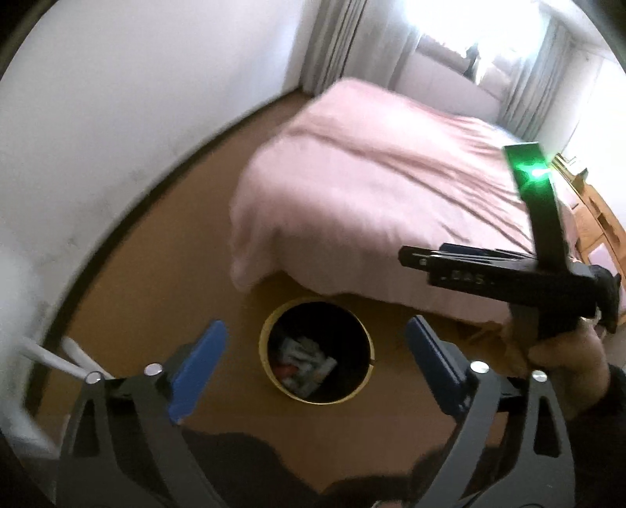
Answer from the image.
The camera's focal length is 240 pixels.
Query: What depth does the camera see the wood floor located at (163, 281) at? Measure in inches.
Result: 28.9
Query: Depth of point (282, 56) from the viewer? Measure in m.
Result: 1.504
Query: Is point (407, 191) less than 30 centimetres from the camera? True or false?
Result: False
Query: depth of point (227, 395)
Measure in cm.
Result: 57.4
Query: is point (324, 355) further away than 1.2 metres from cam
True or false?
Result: False
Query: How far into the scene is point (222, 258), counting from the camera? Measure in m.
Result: 0.857
